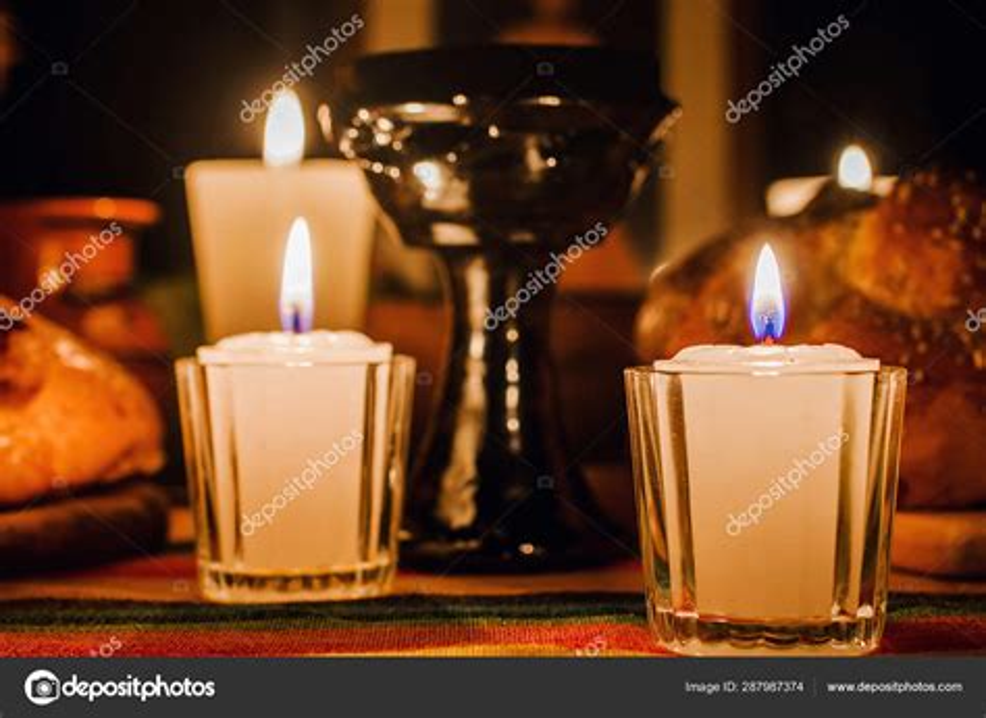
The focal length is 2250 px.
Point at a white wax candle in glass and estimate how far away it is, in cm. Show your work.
Pixel: (768, 488)
Edge pixels: (764, 250), (768, 650)
Apparent size = √((768 - 764)² + (650 - 250)²) = 400 px
Actual size ≈ 9.1 cm
Distance from the camera = focal length × actual size / apparent size = 2250 × 9.1 / 400 = 51.2 cm
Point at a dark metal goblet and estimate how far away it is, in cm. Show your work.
Pixel: (498, 254)
Edge pixels: (502, 46), (502, 567)
Apparent size = 567 - 46 = 521 px
Actual size ≈ 14.4 cm
Distance from the camera = focal length × actual size / apparent size = 2250 × 14.4 / 521 = 62.2 cm
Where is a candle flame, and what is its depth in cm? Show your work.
Pixel: (298, 279)
Edge pixels: (296, 331), (300, 217)
Apparent size = √((300 - 296)² + (331 - 217)²) = 114 px
Actual size ≈ 3.0 cm
Distance from the camera = focal length × actual size / apparent size = 2250 × 3.0 / 114 = 59.2 cm
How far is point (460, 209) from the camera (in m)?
0.622
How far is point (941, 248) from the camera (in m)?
0.655
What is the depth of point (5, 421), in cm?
61.8
